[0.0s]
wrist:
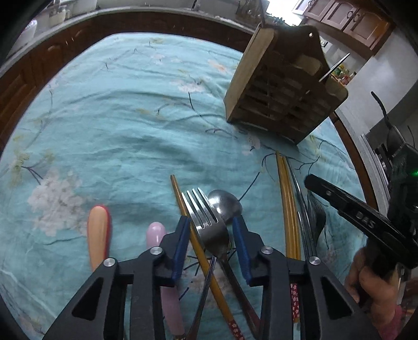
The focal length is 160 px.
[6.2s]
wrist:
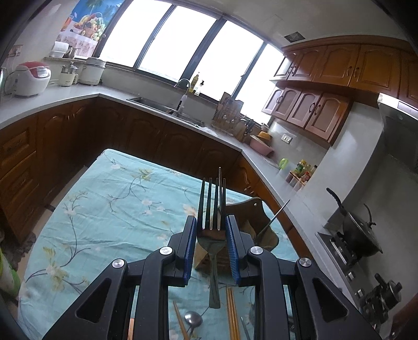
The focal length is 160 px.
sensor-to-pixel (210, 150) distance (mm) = 1541
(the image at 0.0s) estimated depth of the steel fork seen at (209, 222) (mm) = 143
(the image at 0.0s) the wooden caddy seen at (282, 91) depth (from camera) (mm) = 176
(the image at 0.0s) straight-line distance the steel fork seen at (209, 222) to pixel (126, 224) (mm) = 73
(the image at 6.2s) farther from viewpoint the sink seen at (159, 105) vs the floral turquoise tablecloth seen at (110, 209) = sink
